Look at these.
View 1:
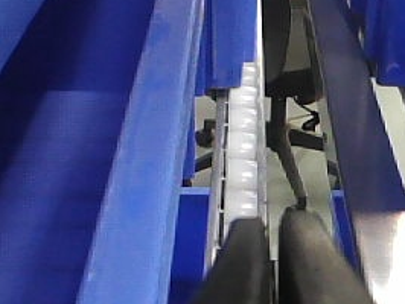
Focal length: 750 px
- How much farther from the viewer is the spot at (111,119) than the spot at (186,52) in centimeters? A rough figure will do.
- 29 cm
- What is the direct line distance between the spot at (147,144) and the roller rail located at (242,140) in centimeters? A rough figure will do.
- 33 cm
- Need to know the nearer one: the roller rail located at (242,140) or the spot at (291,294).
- The spot at (291,294)
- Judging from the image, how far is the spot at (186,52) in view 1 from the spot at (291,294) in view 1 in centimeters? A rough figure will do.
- 17 cm
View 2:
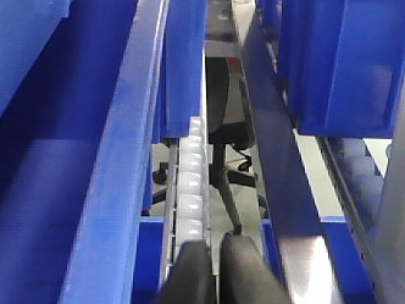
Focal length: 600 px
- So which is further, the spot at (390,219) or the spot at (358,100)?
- The spot at (358,100)
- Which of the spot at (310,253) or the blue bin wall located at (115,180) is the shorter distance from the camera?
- The blue bin wall located at (115,180)
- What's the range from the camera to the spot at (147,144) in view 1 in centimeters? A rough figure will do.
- 21 cm
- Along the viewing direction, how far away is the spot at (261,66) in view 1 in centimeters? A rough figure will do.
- 64 cm
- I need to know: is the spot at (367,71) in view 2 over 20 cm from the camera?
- Yes
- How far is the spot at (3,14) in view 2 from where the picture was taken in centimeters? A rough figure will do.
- 28 cm
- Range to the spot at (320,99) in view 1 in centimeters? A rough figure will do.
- 58 cm
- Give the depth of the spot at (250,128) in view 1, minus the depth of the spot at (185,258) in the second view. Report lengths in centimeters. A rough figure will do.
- 44 cm
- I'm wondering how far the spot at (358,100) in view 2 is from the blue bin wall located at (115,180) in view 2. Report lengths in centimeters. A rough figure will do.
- 42 cm
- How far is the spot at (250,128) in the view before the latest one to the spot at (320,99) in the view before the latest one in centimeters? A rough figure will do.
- 7 cm
